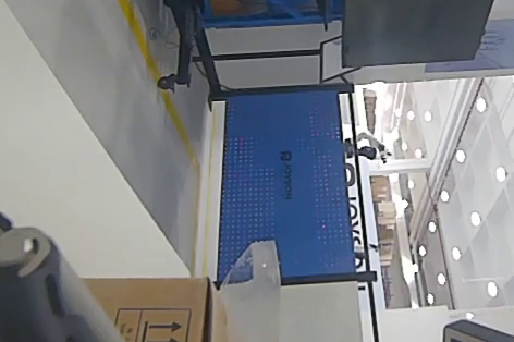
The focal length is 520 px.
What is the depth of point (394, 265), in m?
5.895
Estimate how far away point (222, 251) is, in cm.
335.1
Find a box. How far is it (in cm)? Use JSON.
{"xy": [166, 318], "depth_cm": 30.7}
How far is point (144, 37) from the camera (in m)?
2.603
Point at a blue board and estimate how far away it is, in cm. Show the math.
Pixel: (282, 154)
Endpoints: (221, 191), (345, 180)
Apparent span = sqrt((345 - 221)^2 + (191 - 180)^2) = 124 px
Actual span: about 85.7 cm
Distance from the camera = focal length * actual span / apparent span = 520 * 85.7 / 124 = 359.4 cm
